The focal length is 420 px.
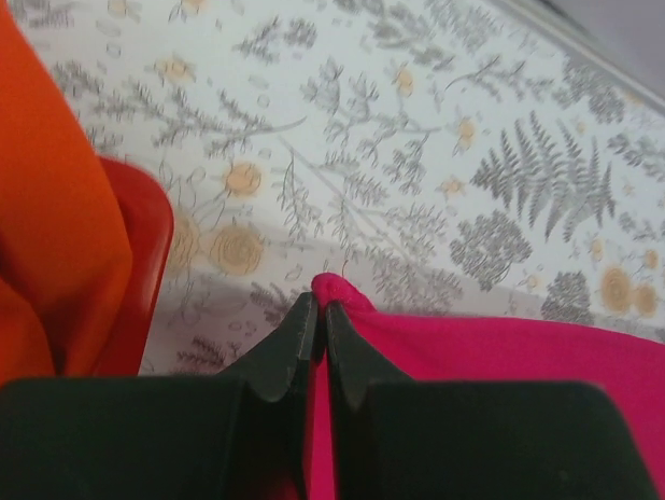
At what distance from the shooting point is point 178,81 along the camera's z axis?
0.223 m

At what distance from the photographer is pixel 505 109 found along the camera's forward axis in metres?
0.320

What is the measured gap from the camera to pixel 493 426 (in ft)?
0.103

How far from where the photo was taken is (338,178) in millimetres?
257

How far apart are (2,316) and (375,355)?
3.54 inches

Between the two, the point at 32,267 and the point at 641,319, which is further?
the point at 641,319

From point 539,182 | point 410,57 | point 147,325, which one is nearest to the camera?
point 147,325

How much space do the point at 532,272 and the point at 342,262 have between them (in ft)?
0.514

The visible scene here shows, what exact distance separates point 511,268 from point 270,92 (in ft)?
0.677

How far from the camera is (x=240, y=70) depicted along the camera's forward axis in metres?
0.237

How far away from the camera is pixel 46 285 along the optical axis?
0.346ft

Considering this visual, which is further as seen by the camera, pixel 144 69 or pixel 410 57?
pixel 410 57

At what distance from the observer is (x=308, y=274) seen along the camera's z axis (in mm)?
243

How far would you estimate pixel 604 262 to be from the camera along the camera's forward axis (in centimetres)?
35.2

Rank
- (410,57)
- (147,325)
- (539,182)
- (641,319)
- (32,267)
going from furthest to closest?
(641,319), (539,182), (410,57), (147,325), (32,267)

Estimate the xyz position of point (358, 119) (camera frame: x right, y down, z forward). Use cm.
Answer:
(1.7, -8.2, 26.6)

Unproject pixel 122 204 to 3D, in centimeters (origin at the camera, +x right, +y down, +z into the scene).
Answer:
(-6.4, -1.4, 12.6)

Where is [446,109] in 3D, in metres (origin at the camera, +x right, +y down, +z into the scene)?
(0.079, -0.098, 0.296)

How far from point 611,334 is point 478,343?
0.137 metres

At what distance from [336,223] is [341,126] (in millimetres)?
61

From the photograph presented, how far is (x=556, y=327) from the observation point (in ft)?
1.055

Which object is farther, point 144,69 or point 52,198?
point 144,69

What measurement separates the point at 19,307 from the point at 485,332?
27.0 centimetres
